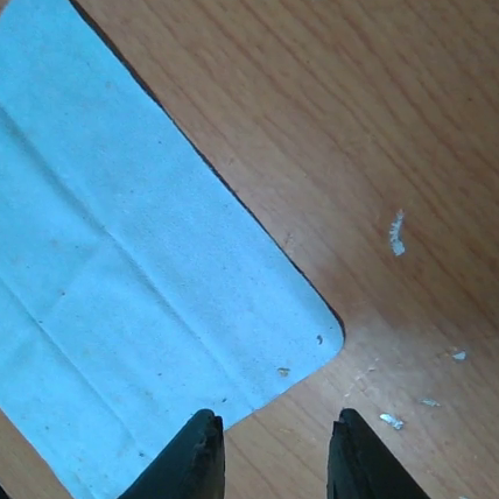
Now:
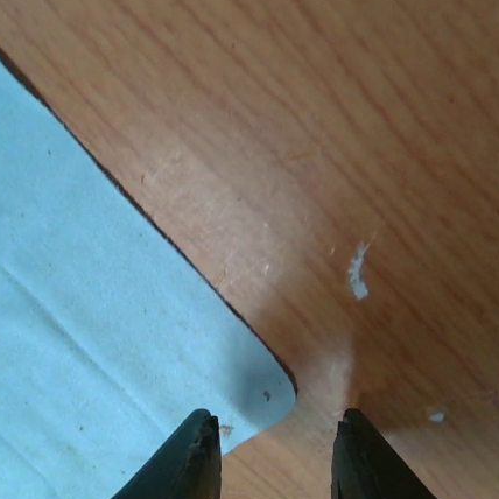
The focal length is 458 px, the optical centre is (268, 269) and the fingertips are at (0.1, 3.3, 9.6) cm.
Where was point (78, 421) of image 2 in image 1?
[158, 368]
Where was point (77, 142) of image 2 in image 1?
[182, 134]
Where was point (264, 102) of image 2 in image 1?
[328, 102]
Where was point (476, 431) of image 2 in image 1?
[492, 368]
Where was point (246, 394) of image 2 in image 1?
[302, 339]
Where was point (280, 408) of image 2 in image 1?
[330, 351]
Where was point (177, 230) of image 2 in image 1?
[256, 202]
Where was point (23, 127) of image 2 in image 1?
[141, 123]
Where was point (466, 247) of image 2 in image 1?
[482, 212]
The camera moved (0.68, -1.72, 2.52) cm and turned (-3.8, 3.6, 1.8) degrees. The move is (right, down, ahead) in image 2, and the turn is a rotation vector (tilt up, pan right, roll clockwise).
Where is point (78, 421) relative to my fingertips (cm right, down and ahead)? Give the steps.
In image 1: (158, 368)
Lens distortion: small
Corrected for the turn = (158, 368) rotated by (3.8, -3.6, -1.8) degrees = (131, 342)
Parallax in y = 342 - 421 = -79 px
Pixels from centre = 342 - 269 = 73 px
Depth = (focal length * move down - pixels from centre * move ahead) / parallax = (458 * (-1.72) - 73 * 2.52) / (-79) = (-787.76 - 183.96) / (-79) = -971.72 / (-79) = 12.3 cm
Right of the camera = (x - centre x) * depth / focal length = (78 - 268) * 12.3 / 458 = -5.1 cm
Down from the camera = (y - centre y) * depth / focal length = (421 - 269) * 12.3 / 458 = 4.1 cm
Offset = (right, down, depth) - fingertips = (-5.1, 4.1, 12.3) - (0.1, 3.3, 9.6) = (-5.2, 0.8, 2.7) cm
Between the fingers? no
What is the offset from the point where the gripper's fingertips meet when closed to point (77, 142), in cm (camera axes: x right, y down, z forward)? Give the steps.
In image 1: (182, 134)
Lens distortion: small
Corrected for the turn = (182, 134) rotated by (3.8, -3.6, -1.8) degrees = (145, 101)
Parallax in x = 145 - 77 = 68 px
Pixels from centre = 145 - 268 = -123 px
Depth = (focal length * move right - pixels from centre * move ahead) / parallax = (458 * 0.68 - (-123) * 2.52) / 68 = (311.44 - (-309.96)) / 68 = 621.4 / 68 = 9.1 cm
Right of the camera = (x - centre x) * depth / focal length = (77 - 268) * 9.1 / 458 = -3.8 cm
Down from the camera = (y - centre y) * depth / focal length = (142 - 269) * 9.1 / 458 = -2.5 cm
Offset = (right, down, depth) - fingertips = (-3.8, -2.5, 9.1) - (0.1, 3.3, 9.6) = (-3.9, -5.8, -0.5) cm
Between the fingers? no
